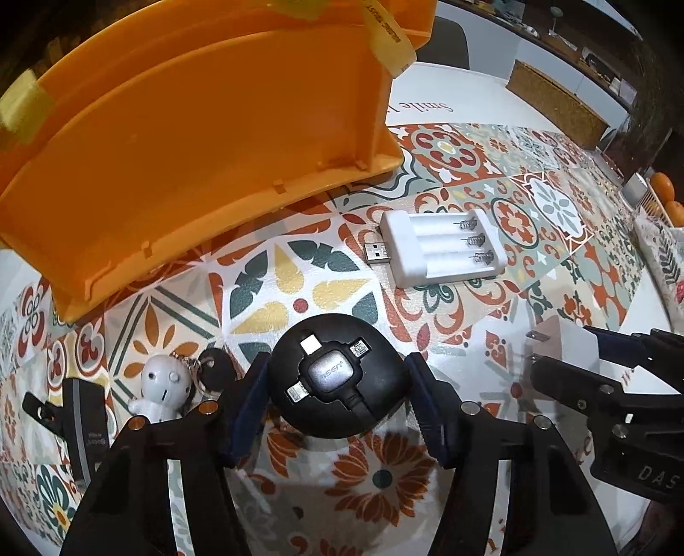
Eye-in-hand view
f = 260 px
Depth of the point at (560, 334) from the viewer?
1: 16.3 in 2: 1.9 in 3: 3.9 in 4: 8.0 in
3
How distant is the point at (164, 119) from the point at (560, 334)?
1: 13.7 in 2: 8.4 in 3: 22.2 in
2
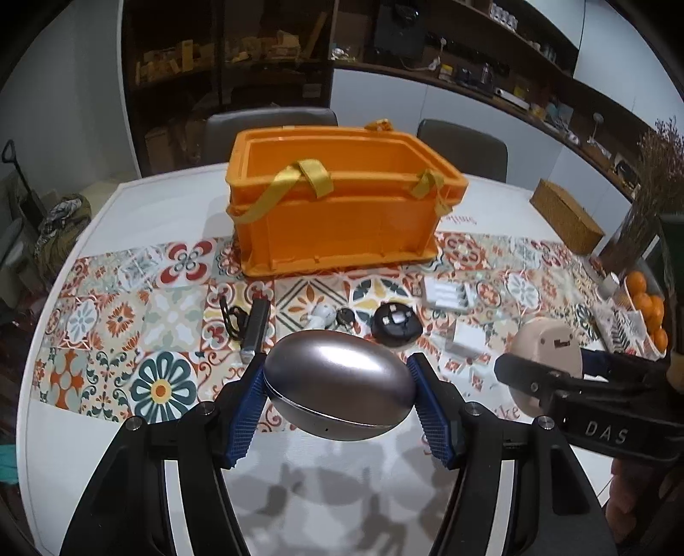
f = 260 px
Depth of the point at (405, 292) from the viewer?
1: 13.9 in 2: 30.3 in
1
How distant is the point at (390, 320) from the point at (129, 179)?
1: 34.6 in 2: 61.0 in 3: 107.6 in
2
